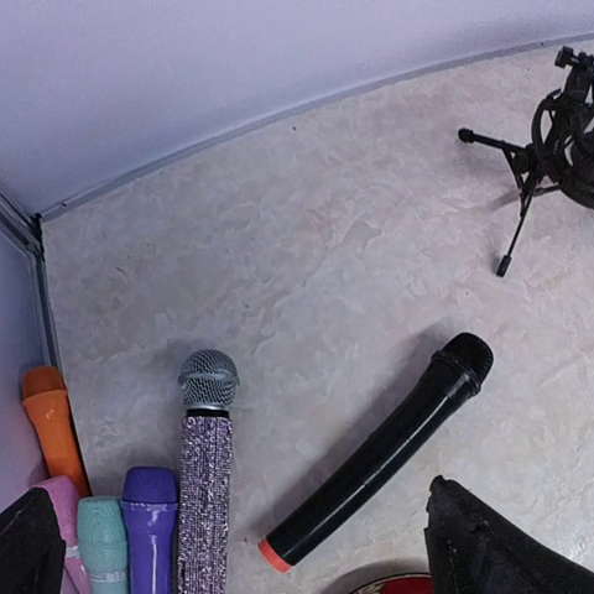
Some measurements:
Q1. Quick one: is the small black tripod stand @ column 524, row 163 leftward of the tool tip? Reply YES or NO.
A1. NO.

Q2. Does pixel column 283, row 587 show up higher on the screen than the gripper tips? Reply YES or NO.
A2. NO.

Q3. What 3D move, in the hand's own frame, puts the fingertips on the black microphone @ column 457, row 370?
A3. 16.8 cm to the right; 9.7 cm down; 18.6 cm forward.

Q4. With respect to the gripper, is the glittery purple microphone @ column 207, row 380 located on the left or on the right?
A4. Left.

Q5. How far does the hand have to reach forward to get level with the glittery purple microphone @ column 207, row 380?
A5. About 21.3 cm.

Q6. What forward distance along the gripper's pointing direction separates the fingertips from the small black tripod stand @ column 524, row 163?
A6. About 30.7 cm.

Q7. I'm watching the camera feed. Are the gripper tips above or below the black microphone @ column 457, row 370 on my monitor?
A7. Below.

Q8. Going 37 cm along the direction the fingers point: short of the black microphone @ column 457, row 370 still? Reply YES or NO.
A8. NO.

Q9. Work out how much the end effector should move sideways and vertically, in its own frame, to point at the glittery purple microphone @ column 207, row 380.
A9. 2.4 cm to the left; 11.9 cm down.

